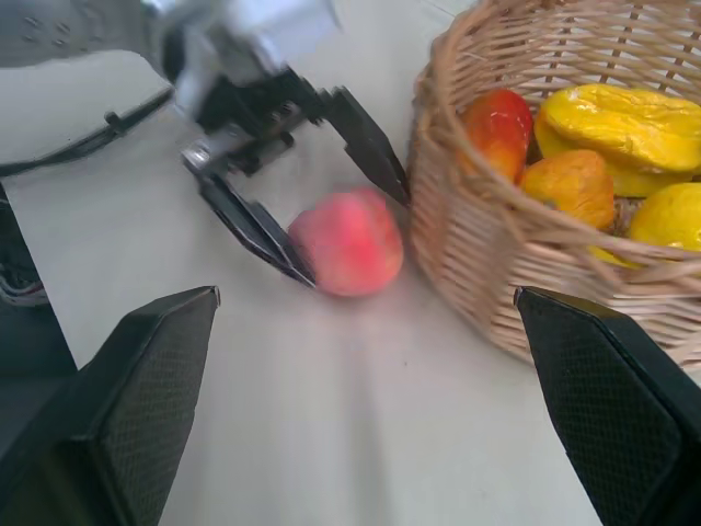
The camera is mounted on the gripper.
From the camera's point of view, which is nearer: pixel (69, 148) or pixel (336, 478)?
pixel (336, 478)
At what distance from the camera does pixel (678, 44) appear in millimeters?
roughly 266 millimetres
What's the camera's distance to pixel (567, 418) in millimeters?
roughly 79 millimetres
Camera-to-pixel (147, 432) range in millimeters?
roughly 65 millimetres
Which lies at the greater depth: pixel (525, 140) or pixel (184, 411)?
pixel (525, 140)
